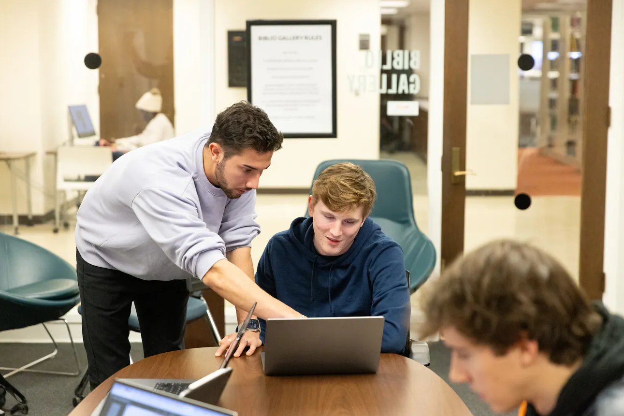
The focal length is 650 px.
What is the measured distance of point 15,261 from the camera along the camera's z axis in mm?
3655

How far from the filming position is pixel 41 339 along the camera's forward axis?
4.18m

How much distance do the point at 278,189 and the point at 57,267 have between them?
139 cm

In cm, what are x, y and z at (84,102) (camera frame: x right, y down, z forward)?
(-140, -65, 402)

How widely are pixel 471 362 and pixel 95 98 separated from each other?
3524mm

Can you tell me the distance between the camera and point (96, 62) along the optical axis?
399 centimetres

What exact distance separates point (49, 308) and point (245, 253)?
138 centimetres

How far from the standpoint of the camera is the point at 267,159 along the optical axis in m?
2.05

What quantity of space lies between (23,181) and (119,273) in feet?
7.11

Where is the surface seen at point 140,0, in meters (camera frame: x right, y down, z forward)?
(-1.04, -1.25, 3.96)

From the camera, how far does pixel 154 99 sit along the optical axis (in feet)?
13.2

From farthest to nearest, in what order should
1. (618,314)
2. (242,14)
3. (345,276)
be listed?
1. (242,14)
2. (345,276)
3. (618,314)

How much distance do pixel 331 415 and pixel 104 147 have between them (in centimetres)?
299

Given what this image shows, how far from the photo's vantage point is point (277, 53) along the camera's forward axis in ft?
13.3

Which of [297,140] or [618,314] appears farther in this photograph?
[297,140]

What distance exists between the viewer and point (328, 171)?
2113 millimetres

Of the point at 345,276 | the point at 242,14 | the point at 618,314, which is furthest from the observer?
the point at 242,14

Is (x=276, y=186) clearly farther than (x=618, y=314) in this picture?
Yes

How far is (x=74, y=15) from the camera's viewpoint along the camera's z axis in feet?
13.0

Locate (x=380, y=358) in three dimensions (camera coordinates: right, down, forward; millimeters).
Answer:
(199, 435, 1892)

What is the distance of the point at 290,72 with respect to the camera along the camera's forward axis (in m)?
4.06

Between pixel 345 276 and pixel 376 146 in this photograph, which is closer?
pixel 345 276

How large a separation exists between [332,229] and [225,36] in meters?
2.36
